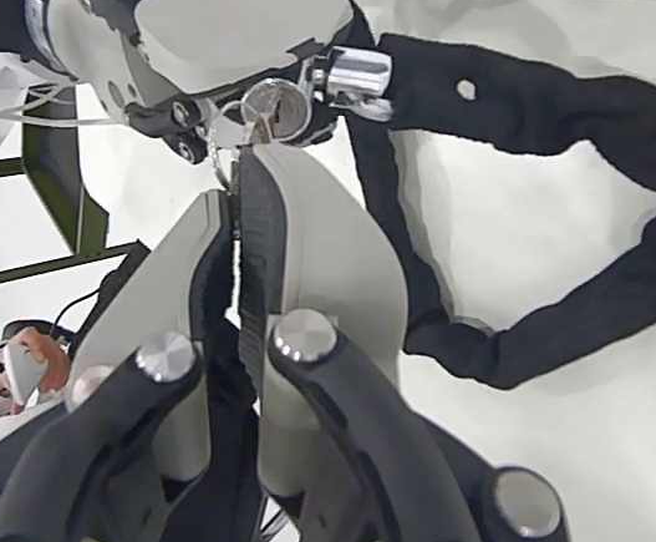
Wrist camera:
Taking depth into account, what's the distance between the spot at pixel 265,100 and the spot at pixel 422,135?
Answer:
131 mm
What's the depth to the spot at pixel 636,226?
Answer:
233 mm
Distance of the spot at pixel 377,418 from camera < 60 mm?
Answer:
nope
How do the spot at pixel 422,135 and the spot at pixel 265,100 compare, which is closer to the camera?
Answer:
the spot at pixel 265,100
From where the camera is, is the spot at pixel 153,290 the more distant one compared to the spot at pixel 47,499?
Answer:
yep
What depth does the camera see the spot at pixel 106,425 at?
Answer:
80 mm
Measure the spot at pixel 106,425 to the spot at pixel 47,499, straight line.
Answer:
11 mm
how far the spot at pixel 153,290 from the spot at pixel 377,418
Answer:
45 mm
